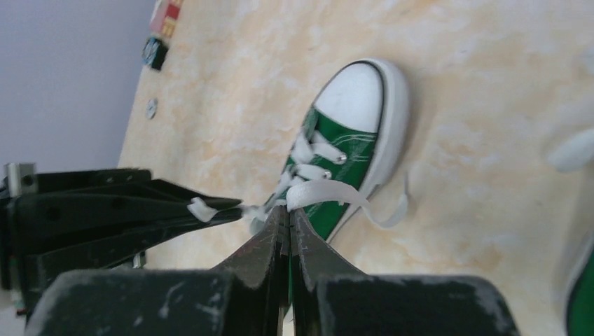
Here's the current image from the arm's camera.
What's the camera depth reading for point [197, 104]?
about 463 mm
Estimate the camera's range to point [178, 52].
about 523 mm
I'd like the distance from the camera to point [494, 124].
about 204 mm
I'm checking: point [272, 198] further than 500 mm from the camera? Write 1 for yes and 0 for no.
0
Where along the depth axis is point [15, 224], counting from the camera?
about 153 mm
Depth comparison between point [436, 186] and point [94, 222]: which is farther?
point [436, 186]
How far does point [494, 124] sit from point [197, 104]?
about 393 mm
